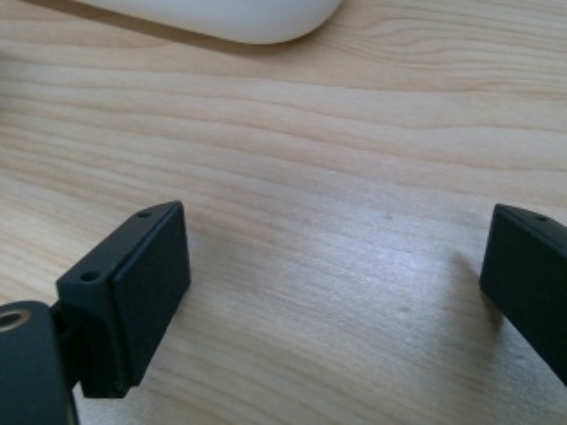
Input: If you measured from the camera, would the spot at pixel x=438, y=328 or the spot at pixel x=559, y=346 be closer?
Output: the spot at pixel x=559, y=346
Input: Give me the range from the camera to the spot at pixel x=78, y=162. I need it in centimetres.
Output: approx. 12.2 cm
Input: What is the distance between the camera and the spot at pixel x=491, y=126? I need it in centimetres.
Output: approx. 12.1 cm
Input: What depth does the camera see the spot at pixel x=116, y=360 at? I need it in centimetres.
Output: approx. 6.4 cm
